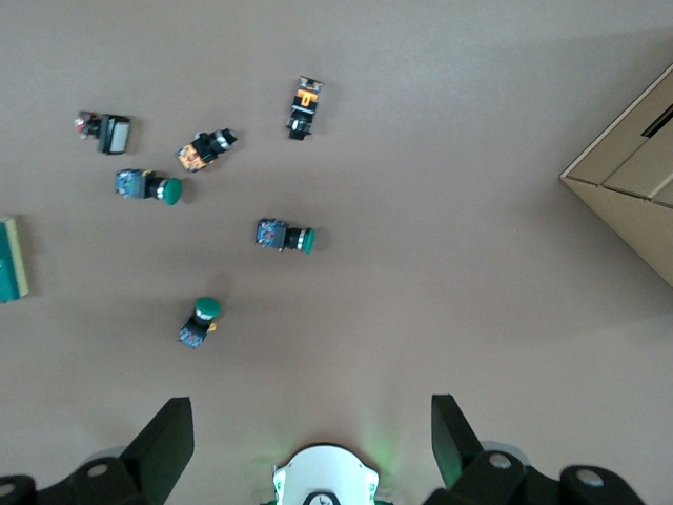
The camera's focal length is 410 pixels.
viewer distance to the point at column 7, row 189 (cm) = 58.2
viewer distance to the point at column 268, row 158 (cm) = 56.0
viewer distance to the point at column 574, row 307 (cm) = 62.5
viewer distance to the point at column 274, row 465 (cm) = 74.1
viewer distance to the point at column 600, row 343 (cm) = 64.4
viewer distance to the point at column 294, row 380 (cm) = 67.9
